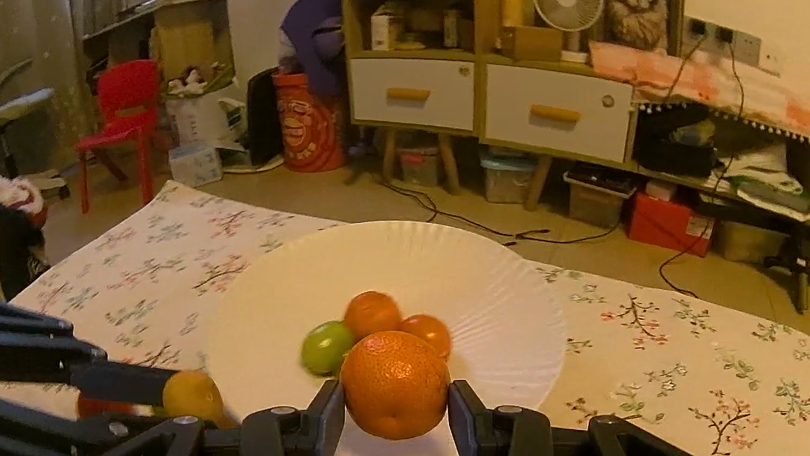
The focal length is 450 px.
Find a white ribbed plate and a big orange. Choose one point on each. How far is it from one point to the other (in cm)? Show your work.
White ribbed plate: at (500, 311), depth ≈ 27.6 cm
Big orange: at (393, 376), depth ≈ 14.0 cm
Offset across the image ≈ 6.8 cm
Depth offset = 27.6 − 14.0 = 13.6 cm
Straight-line distance = √(offset across the image² + depth offset²) = √(6.8² + 13.6²) = 15.2 cm
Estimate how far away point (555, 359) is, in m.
0.219
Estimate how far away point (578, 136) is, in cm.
95.4
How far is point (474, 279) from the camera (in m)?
0.300
